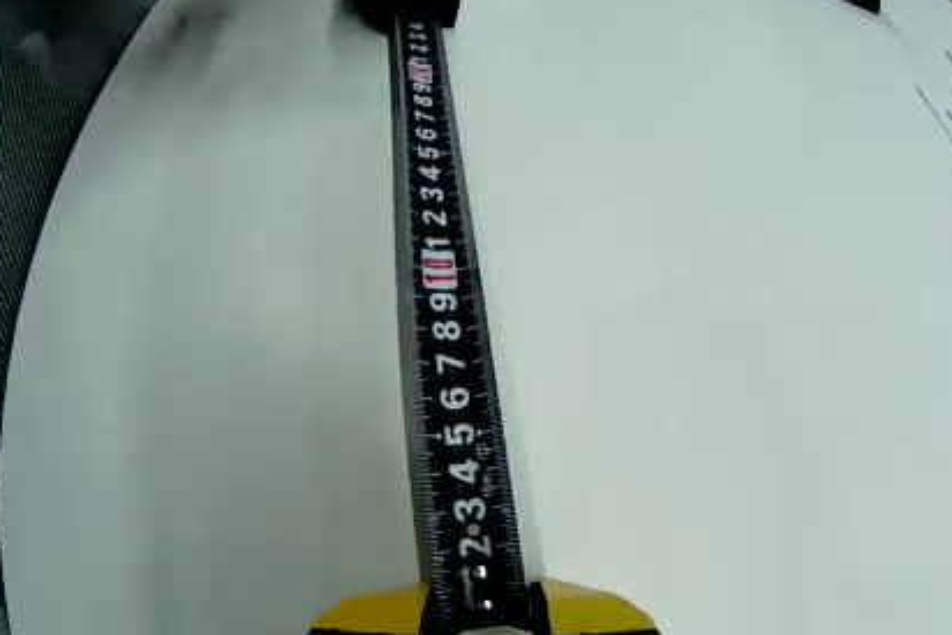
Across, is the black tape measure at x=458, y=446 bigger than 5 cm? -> No.
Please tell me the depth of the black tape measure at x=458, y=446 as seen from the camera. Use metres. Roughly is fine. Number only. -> 0.12
